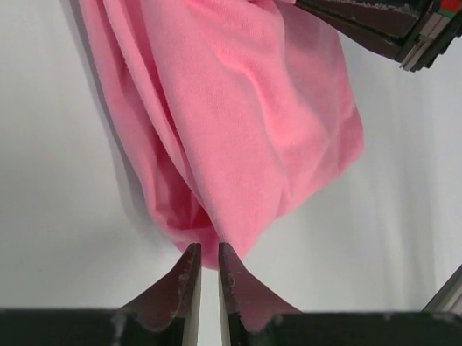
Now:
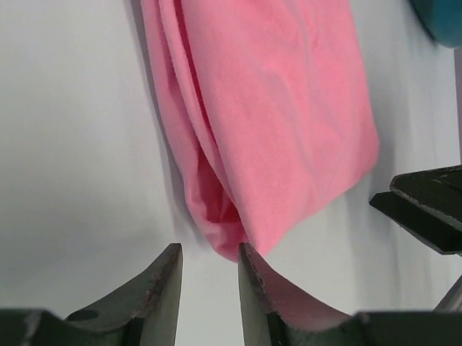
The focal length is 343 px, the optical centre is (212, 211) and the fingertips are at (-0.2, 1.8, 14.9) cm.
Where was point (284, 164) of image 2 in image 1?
[255, 163]
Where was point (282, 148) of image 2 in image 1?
[252, 146]
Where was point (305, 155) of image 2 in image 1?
[277, 154]
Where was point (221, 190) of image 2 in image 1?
[190, 195]
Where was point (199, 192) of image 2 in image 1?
[162, 195]
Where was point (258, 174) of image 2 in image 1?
[228, 177]
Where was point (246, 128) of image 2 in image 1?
[214, 130]
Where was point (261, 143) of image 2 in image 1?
[227, 143]
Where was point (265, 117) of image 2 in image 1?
[234, 117]
